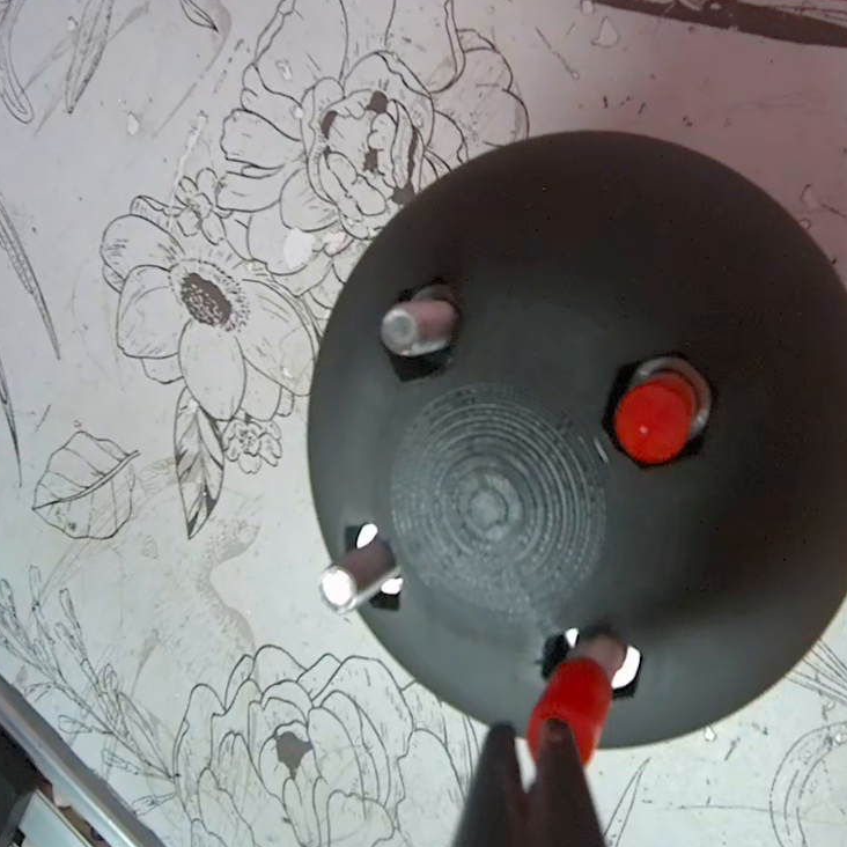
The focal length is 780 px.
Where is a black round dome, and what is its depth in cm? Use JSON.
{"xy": [608, 250], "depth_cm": 12.4}
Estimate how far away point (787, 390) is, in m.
0.122
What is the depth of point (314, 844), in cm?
28.1
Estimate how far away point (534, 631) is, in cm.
11.8
